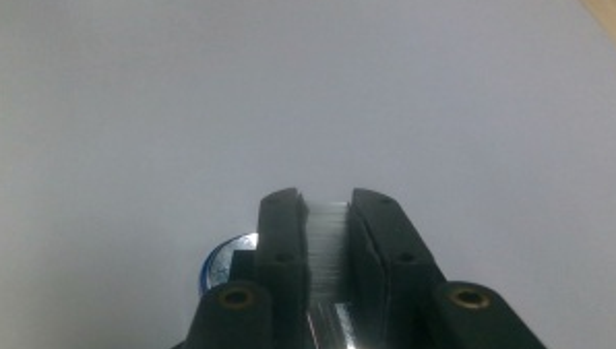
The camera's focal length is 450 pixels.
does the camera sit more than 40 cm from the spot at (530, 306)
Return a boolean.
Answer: False
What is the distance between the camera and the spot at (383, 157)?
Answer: Around 19.4 cm.
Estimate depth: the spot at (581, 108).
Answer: 22.2 cm, roughly.
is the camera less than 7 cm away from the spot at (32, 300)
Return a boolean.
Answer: False
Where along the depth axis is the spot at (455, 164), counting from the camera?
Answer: The depth is 19.7 cm.
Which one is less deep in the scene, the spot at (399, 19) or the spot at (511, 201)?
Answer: It's the spot at (511, 201).
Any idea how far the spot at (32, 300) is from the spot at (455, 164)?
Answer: Estimated: 17.2 cm.
